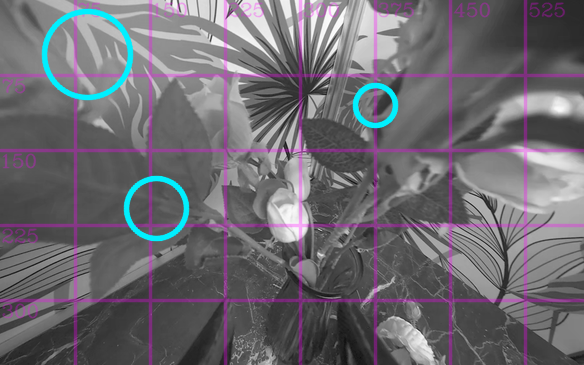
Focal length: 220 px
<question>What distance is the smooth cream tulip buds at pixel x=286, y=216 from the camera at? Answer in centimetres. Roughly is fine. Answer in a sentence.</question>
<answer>The estimated depth of the smooth cream tulip buds at pixel x=286, y=216 from the camera is 17 cm.</answer>
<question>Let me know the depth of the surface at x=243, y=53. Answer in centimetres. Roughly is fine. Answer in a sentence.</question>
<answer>The estimated depth of the surface at x=243, y=53 from the camera is 41 cm.</answer>
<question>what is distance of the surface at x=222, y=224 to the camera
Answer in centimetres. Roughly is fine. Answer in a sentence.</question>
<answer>The image puts the surface at x=222, y=224 at a depth of 13 cm.</answer>
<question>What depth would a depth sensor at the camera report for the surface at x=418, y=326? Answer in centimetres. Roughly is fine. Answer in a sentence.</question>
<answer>The surface at x=418, y=326 has a depth from the camera of 45 cm.</answer>
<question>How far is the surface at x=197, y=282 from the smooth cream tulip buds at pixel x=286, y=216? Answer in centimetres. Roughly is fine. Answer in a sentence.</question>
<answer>The distance separating the surface at x=197, y=282 and the smooth cream tulip buds at pixel x=286, y=216 is roughly 36 cm.</answer>
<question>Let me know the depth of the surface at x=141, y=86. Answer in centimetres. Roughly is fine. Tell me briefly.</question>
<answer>The surface at x=141, y=86 sits 31 cm from the camera.</answer>
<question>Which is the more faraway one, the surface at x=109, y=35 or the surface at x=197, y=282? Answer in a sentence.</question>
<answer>Of the two, the surface at x=109, y=35 and the surface at x=197, y=282, the farther is the surface at x=197, y=282.</answer>
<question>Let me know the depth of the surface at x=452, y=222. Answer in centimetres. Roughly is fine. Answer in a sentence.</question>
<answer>From the lens, the surface at x=452, y=222 is about 10 cm away.</answer>
